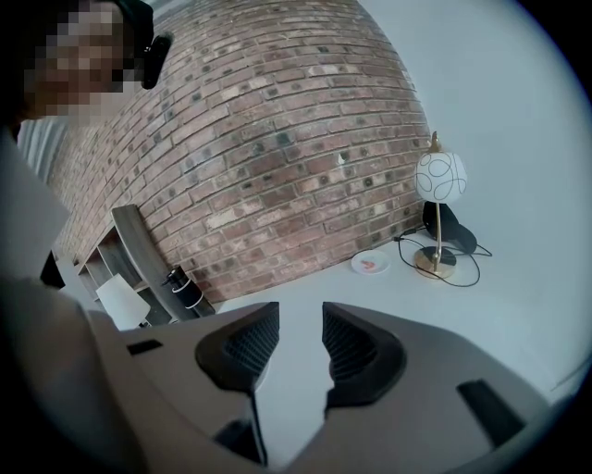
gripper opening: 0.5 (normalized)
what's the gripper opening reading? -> 0.5 (normalized)
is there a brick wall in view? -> Yes, a brick wall fills much of the background.
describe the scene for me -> A gripper with two dark ribbed fingers points over a white surface that meets a wall. A lamp with a gold base, a dark cable and a small white plate sit toward the right, while shelving, a white lampshade and a dark cylindrical object are on the left. Part of a person with a blurred face shows at the upper left.
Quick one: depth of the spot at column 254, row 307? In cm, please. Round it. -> 9 cm
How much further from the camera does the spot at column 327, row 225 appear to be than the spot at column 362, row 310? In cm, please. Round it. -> 44 cm
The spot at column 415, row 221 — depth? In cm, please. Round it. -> 58 cm
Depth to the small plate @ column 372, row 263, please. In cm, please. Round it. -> 50 cm
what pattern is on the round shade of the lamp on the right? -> It has dark looping outlines on a white background.
